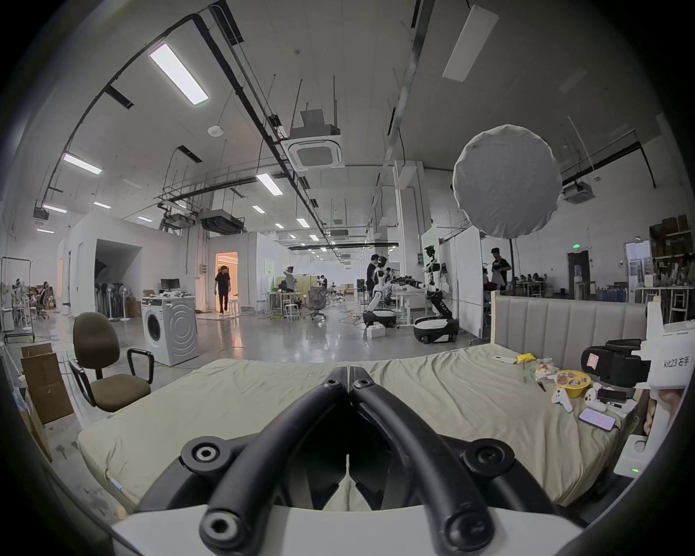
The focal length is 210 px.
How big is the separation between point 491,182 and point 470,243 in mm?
2101

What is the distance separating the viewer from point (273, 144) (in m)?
3.12

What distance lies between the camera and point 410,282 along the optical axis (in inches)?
122.15

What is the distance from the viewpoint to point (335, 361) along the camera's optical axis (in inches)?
98.94

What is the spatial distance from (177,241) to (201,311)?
282.4cm

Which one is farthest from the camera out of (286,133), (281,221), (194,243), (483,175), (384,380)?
(281,221)

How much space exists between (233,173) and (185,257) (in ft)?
11.77

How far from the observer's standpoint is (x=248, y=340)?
3.50 m

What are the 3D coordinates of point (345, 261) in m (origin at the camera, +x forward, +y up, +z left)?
(7.701, 0.653, 0.067)

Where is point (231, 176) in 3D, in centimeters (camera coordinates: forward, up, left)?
(588.4, 356.4, 406.2)

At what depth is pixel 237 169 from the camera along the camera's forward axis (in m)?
5.79

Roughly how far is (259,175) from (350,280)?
15.706 feet

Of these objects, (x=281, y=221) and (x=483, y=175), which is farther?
(x=281, y=221)

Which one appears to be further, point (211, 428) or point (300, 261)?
point (300, 261)

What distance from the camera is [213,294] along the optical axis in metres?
6.76

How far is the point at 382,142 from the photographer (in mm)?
5340

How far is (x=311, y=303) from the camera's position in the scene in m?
5.50

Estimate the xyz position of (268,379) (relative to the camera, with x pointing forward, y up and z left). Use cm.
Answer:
(94.1, -52.5, 41.0)

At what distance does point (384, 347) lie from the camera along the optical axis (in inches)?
118.15

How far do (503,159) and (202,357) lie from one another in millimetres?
3821

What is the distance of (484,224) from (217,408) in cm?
191.3

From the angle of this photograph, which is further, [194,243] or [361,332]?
[194,243]

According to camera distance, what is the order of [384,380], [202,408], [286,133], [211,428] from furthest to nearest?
[286,133], [384,380], [202,408], [211,428]
